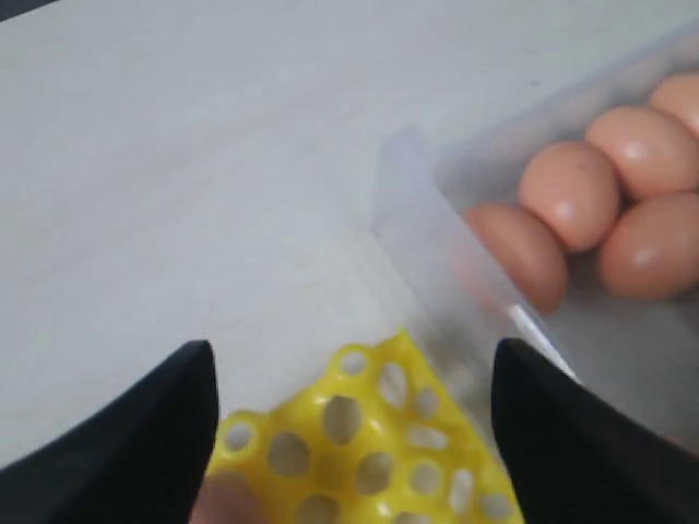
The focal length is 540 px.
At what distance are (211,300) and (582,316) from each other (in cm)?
18.0

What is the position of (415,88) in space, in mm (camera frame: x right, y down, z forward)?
(41, -90, 327)

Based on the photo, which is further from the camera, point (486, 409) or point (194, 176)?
point (194, 176)

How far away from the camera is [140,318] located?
0.872ft

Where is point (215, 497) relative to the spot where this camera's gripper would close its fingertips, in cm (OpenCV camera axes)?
(-4.2, 4.8, 4.7)

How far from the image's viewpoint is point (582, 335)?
0.824 feet

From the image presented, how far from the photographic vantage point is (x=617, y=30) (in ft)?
1.120

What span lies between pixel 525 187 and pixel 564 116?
1.98 inches

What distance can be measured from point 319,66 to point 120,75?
124mm

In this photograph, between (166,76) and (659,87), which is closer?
(659,87)

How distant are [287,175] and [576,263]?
158mm

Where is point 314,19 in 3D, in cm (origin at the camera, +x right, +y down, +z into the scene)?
(-2.2, -14.4, 35.6)

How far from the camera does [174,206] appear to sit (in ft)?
0.964

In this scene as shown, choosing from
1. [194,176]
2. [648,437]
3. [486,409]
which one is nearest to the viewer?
[648,437]

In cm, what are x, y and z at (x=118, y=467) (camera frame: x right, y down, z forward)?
(-3.1, 3.1, 7.3)

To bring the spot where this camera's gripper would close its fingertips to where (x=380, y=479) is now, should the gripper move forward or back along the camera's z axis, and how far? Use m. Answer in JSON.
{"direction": "forward", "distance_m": 0.086}

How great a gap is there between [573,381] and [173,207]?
0.243 m

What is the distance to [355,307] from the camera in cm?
26.5

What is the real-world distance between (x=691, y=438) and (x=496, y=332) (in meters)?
0.100

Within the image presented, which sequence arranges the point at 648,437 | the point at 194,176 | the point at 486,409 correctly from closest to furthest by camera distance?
1. the point at 648,437
2. the point at 486,409
3. the point at 194,176

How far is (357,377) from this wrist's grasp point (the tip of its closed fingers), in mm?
97

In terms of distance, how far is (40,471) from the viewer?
7.0 cm

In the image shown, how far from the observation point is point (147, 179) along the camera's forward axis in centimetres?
30.2

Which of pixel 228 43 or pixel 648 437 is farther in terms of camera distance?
pixel 228 43

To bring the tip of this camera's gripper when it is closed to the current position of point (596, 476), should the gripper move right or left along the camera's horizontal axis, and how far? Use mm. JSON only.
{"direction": "right", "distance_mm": 32}

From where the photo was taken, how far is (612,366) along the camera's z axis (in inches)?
9.59

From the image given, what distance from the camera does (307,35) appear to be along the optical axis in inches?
13.75
